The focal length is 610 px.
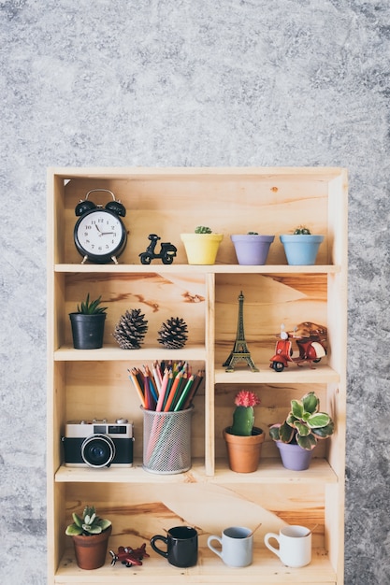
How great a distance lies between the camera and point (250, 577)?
1.51 m

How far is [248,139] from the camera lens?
183 cm

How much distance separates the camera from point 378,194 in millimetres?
1829

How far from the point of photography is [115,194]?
1652 millimetres

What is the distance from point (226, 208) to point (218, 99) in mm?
394

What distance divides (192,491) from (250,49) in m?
1.29

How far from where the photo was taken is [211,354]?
150cm

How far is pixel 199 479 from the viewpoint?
1.51 meters

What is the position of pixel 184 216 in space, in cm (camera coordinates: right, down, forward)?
(-3, -21, 166)

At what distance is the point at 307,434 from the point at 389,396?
18.5 inches

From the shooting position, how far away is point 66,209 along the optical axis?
5.43ft

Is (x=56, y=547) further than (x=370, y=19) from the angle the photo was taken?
No

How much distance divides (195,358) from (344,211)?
515 millimetres

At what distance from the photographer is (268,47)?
5.98 feet

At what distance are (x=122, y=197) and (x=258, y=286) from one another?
44 centimetres

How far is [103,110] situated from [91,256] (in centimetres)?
52

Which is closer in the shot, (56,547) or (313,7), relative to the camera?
(56,547)

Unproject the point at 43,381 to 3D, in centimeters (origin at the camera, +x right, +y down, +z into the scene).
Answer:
(-46, 27, 185)

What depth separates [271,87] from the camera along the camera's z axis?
183cm

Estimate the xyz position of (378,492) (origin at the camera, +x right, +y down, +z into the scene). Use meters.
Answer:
(0.56, 0.61, 1.85)

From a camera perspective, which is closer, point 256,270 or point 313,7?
point 256,270
